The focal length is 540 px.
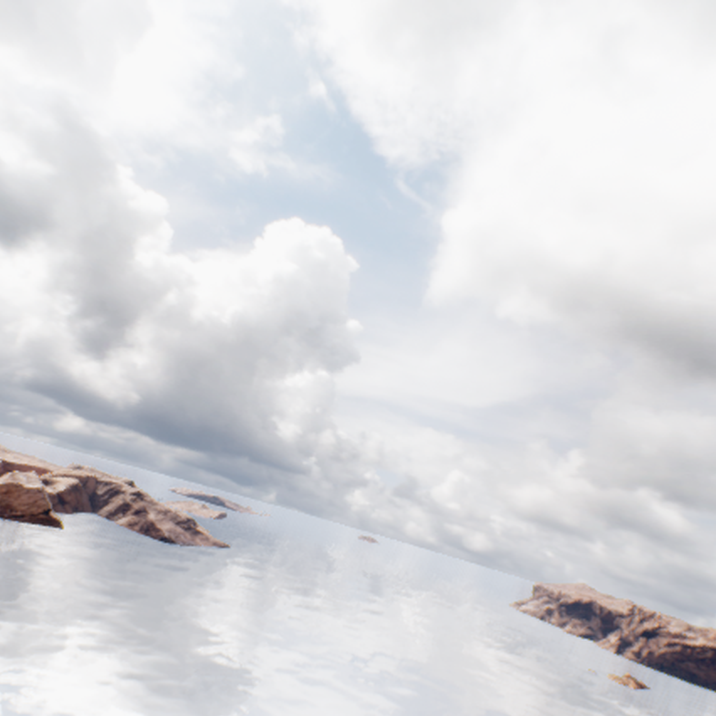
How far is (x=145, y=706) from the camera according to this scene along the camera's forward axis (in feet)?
142

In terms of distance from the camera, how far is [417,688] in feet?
232

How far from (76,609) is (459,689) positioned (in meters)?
54.4

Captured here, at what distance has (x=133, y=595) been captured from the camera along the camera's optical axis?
7473cm

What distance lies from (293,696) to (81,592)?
34475mm

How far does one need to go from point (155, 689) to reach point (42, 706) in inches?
435

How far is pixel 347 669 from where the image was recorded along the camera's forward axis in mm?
69729

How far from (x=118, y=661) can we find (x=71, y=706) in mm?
11612

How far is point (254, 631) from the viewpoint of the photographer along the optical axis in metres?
75.0

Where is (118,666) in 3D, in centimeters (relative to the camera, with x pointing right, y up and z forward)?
(-2404, -3111, 4959)

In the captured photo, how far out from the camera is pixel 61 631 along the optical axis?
5401 cm

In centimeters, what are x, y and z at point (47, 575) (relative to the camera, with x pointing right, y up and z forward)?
(-4504, -3198, 7222)

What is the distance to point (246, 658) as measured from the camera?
6270 centimetres

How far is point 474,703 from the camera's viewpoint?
235 feet

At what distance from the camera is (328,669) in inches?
2656

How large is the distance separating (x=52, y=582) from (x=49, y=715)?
37879mm

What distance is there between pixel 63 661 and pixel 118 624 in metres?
14.7

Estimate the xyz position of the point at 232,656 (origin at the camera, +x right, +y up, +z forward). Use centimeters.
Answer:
(-1555, -3696, 6190)
